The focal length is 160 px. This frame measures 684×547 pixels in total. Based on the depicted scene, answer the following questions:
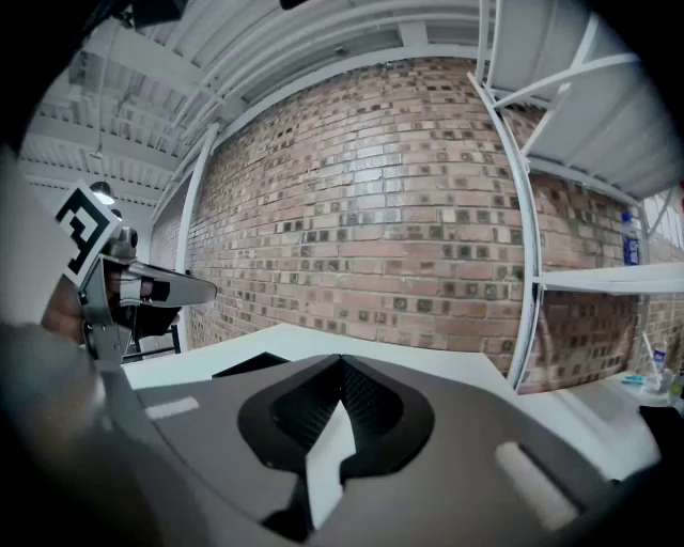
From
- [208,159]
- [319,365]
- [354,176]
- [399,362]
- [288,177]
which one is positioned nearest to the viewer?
[319,365]

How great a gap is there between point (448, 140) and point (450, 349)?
78.8 centimetres

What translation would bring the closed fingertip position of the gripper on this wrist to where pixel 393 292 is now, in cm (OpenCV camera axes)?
(17.7, 1.1, 43.0)

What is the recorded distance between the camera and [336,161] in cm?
64.7

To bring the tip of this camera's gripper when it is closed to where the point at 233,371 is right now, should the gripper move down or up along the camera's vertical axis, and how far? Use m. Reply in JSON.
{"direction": "down", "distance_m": 0.063}

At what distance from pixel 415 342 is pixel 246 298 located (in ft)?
2.866

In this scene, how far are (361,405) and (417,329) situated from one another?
1.627 ft

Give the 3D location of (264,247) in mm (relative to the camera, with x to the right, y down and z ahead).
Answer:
(-413, -137, 787)

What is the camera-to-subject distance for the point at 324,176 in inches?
26.22

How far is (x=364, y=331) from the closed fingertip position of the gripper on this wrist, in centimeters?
49.7

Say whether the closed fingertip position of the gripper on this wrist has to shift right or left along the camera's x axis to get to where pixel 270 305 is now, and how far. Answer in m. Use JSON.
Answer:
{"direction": "left", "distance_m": 0.355}

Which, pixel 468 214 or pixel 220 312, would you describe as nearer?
pixel 468 214

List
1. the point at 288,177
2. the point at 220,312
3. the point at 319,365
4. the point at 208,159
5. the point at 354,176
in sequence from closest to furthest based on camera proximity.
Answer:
the point at 319,365
the point at 354,176
the point at 288,177
the point at 220,312
the point at 208,159

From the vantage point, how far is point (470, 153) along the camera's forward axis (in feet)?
1.436

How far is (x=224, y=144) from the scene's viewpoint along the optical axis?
1.169 m

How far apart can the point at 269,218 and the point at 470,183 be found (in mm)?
904

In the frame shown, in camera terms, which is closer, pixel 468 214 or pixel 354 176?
pixel 468 214

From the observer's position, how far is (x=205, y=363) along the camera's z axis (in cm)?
32.2

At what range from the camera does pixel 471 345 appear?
16.82 inches

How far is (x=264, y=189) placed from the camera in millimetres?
819

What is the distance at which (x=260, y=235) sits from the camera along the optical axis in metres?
0.805

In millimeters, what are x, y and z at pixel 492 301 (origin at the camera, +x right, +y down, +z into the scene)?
(478, 91, 411)

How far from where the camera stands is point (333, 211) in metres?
0.638

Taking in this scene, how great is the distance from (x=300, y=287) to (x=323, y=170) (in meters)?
0.546

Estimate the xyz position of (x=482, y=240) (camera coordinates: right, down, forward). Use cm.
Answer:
(45.4, -10.7, 43.1)

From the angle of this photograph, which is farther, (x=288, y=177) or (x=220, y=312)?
(x=220, y=312)

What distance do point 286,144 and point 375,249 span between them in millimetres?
842
